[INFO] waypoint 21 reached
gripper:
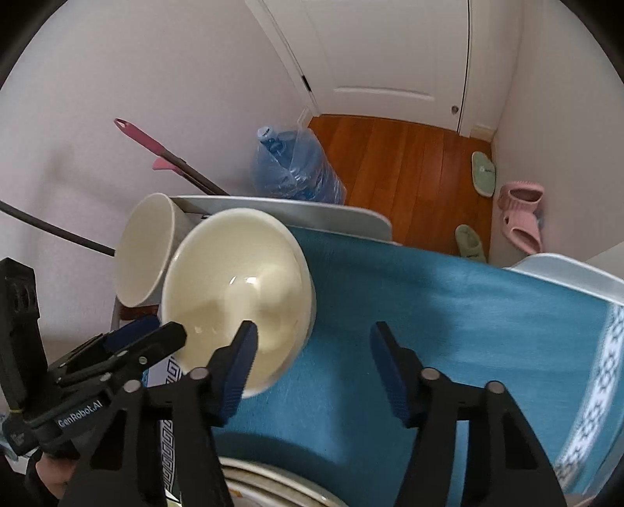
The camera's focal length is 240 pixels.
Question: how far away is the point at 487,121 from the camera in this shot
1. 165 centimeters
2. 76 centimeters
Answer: 2

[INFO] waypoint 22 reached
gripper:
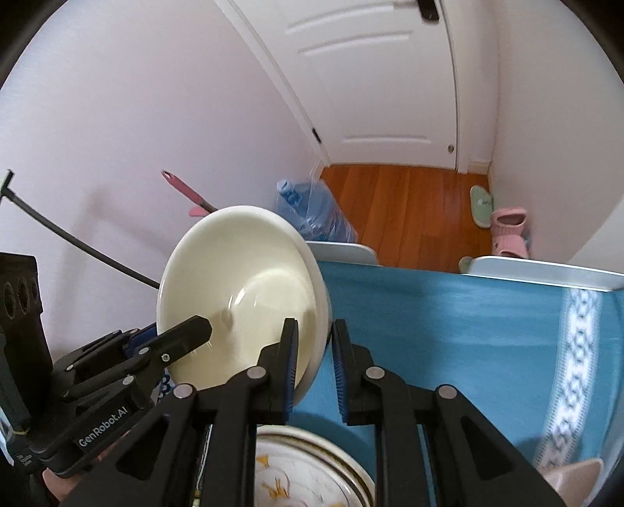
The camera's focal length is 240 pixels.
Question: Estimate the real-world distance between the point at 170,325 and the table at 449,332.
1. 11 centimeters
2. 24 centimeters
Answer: 2

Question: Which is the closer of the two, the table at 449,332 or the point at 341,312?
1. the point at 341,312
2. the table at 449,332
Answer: 2

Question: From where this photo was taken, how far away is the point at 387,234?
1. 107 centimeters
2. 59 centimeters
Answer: 1

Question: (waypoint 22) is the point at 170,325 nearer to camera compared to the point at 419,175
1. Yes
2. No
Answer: 1

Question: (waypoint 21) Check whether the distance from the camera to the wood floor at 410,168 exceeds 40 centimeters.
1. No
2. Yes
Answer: 2

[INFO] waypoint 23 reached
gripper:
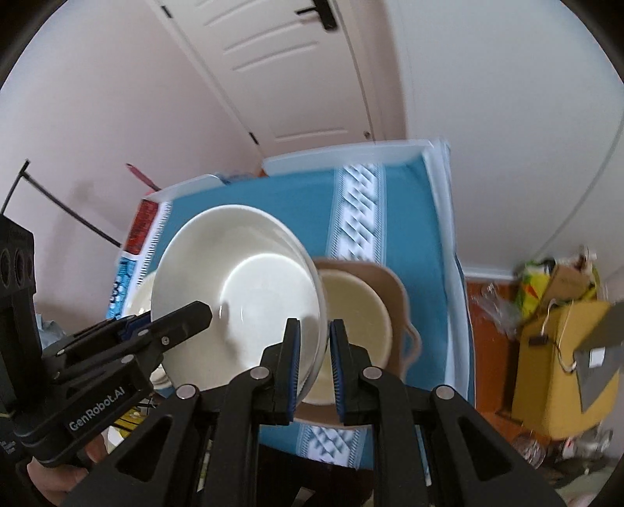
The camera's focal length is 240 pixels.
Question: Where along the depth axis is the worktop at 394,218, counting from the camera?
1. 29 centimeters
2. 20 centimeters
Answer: 1

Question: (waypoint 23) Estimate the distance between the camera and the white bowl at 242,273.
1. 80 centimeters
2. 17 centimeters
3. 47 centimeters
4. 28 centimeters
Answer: 2

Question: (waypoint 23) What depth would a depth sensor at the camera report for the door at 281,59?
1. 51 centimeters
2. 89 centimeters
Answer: 2

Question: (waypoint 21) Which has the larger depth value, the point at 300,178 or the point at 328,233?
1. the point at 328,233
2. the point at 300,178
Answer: 2

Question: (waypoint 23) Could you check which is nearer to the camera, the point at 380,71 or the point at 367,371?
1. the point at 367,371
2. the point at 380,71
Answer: 1

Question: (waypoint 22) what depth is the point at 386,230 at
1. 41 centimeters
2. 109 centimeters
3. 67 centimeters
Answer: 2

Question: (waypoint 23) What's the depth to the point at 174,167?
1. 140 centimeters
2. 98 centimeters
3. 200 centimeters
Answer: 2

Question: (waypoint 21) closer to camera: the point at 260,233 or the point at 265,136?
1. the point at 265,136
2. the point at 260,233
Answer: 2

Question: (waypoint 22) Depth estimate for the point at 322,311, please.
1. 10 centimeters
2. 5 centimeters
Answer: 1

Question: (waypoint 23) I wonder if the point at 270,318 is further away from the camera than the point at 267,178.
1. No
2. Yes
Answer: 1

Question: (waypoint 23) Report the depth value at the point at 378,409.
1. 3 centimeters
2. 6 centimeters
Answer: 2

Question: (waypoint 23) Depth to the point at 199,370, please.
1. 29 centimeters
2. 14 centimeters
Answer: 2

